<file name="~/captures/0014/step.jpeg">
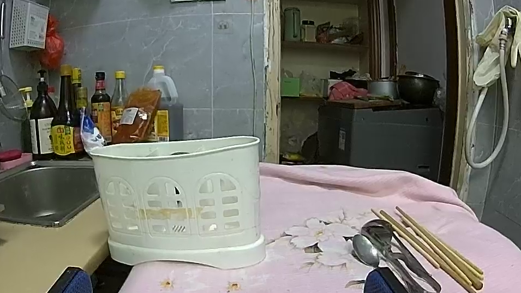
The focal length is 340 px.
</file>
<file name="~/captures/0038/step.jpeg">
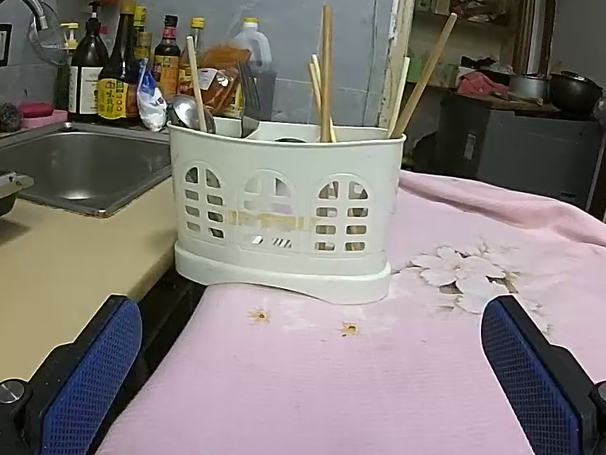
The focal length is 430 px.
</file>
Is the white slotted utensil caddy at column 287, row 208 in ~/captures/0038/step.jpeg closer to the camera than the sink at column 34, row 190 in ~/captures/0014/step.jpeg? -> Yes.
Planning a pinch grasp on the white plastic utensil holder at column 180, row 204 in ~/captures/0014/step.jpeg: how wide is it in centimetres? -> 17.3 centimeters.
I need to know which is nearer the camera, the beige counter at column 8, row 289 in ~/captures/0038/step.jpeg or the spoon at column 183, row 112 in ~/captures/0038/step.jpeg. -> The beige counter.
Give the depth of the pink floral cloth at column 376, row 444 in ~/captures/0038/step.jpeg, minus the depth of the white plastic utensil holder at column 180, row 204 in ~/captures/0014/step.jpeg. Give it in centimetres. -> -14.4 centimeters.
